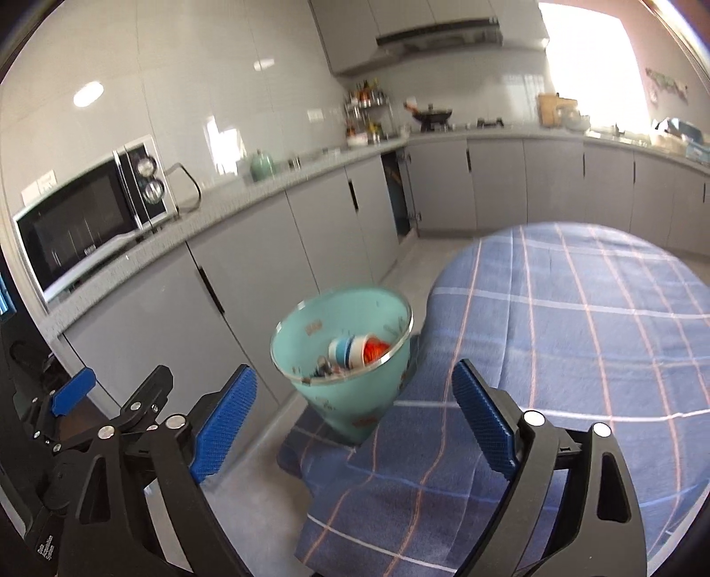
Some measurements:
the blue plaid tablecloth near x=577, y=320 camera depth:
26.4 centimeters.
the spot at pixel x=423, y=142 farther than the pale turquoise waste bin near x=355, y=399 by:
124.9 centimeters.
the spot at pixel x=380, y=339 distance from viewpoint:
51.6 centimeters.
